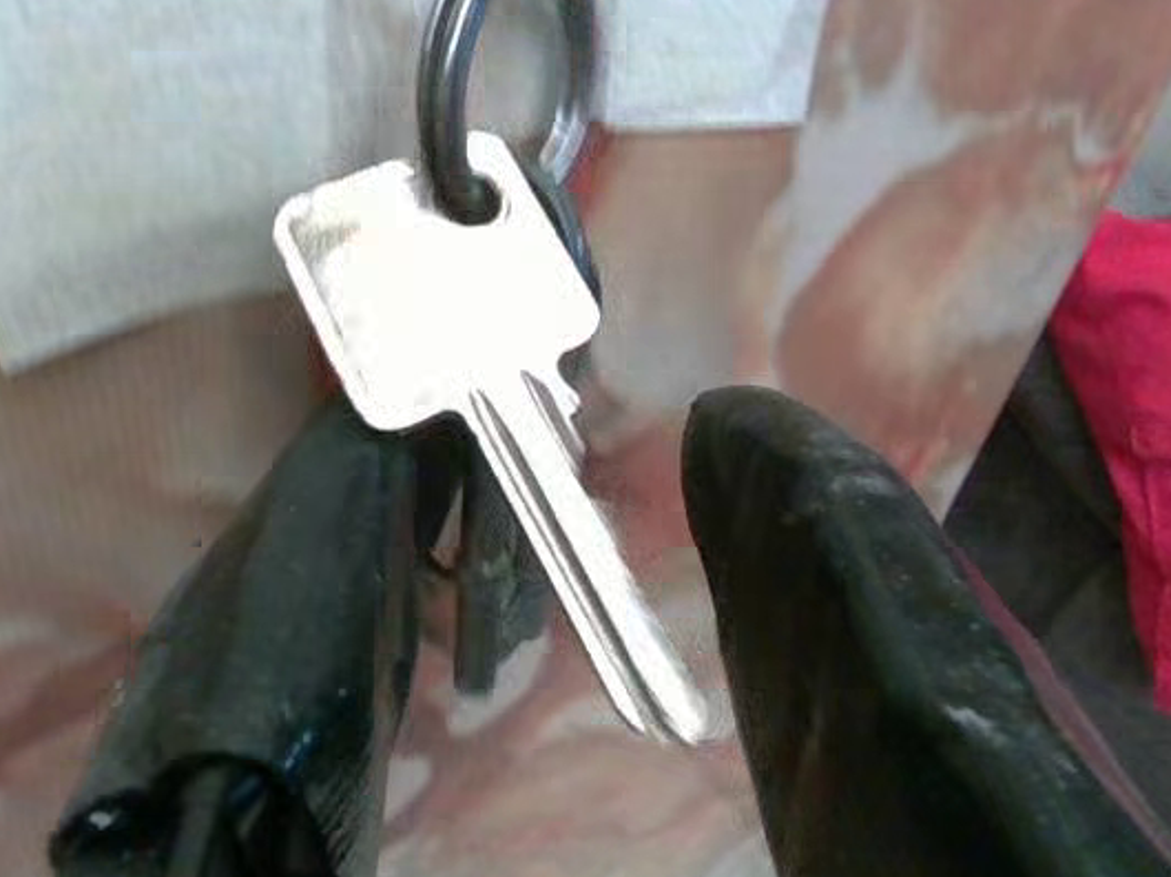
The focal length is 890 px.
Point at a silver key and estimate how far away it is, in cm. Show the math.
Position in the image: (437, 315)
Endpoints: (380, 165), (666, 738)
Size in the image = √((666 - 380)² + (738 - 165)²) = 640 px
Real size ≈ 6.3 cm
Depth = focal length · real size / size in the image = 890 · 6.3 / 640 = 8.8 cm
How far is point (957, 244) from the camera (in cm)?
16.1
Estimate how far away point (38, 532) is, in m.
0.094
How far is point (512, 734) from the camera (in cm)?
17.4
